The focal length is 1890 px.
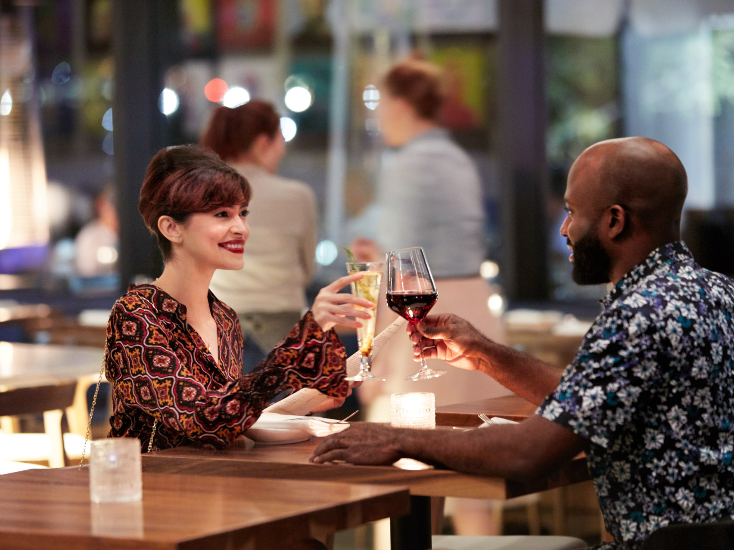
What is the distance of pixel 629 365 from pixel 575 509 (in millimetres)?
5862

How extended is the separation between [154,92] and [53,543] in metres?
10.1

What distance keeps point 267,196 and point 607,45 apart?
14.4 ft

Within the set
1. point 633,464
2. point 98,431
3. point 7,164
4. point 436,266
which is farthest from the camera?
point 7,164

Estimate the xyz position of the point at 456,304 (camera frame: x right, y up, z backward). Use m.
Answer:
(0.30, -0.10, -6.30)

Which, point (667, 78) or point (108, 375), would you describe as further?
point (667, 78)

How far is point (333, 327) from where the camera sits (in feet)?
11.5

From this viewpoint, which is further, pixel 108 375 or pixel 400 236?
pixel 400 236

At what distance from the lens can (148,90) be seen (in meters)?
12.3

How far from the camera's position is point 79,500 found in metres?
2.84

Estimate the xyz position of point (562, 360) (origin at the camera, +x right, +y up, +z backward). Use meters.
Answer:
(0.90, -0.39, -8.62)

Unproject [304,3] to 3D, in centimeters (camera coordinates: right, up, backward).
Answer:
(-40, 174, -1206)

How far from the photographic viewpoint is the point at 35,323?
33.8 feet

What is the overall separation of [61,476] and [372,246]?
11.1 ft

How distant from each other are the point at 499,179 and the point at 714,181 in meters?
1.25

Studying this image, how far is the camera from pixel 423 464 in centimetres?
317

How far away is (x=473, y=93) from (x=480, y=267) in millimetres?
3952

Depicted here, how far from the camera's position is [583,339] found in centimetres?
298

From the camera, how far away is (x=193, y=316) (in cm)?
405

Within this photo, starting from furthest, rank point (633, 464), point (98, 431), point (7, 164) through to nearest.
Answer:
1. point (7, 164)
2. point (98, 431)
3. point (633, 464)

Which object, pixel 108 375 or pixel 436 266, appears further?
pixel 436 266

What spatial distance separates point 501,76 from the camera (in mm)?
10803

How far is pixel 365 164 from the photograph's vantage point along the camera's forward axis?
38.6ft
